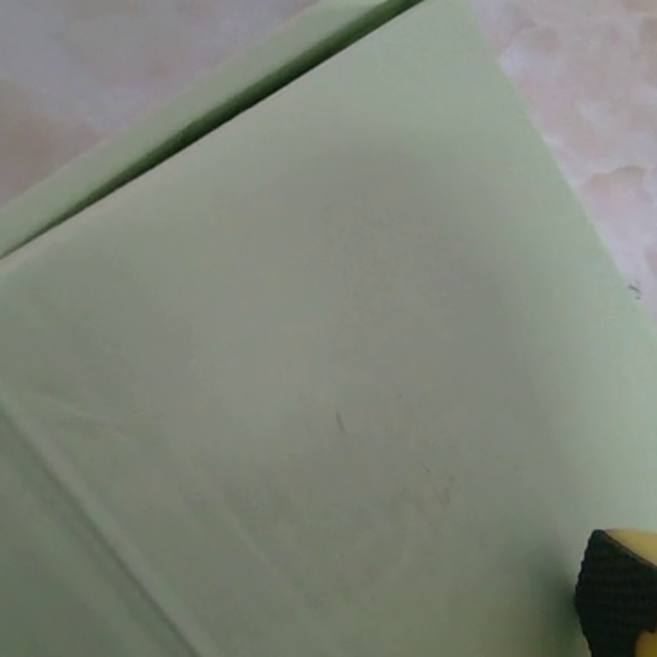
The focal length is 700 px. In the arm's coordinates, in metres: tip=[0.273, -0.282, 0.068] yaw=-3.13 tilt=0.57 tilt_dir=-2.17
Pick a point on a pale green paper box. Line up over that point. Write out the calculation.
Pale green paper box: pixel (254, 427)
Going straight down, the gripper lands at: (261, 559)
Offset right in the picture ≈ -0.004 m
Offset up in the picture ≈ 0.019 m
Picture right, in the arm's axes = (cos(yaw), sin(yaw)) = (cos(-3.13), sin(-3.13)) = (-1.000, -0.012)
Picture up, in the arm's axes = (-sin(yaw), cos(yaw)) = (0.012, -1.000)
Move = offset right · picture right + offset up · picture up = -0.004 · (-1.000, -0.012) + 0.019 · (0.012, -1.000) = (0.004, -0.019) m
Goal = tip + move = (0.273, -0.282) + (0.004, -0.019) = (0.277, -0.301) m
Length of the move = √(0.004² + (-0.019)²) = 0.019 m
Already lined up (within 0.02 m)? 0.019 < 0.02, so yes
